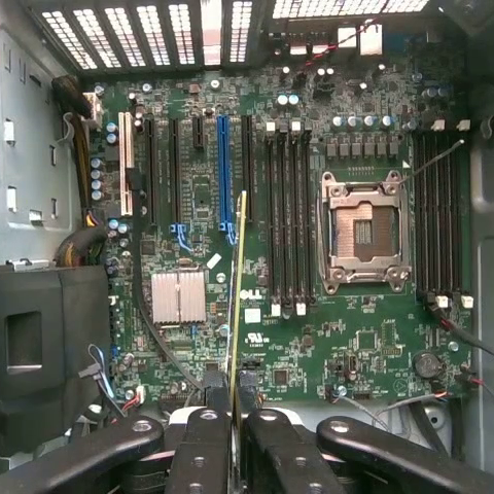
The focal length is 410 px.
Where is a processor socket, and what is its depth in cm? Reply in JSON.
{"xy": [363, 232], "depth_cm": 34.2}
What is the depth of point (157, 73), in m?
0.35
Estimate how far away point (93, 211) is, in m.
0.33
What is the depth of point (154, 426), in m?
0.10
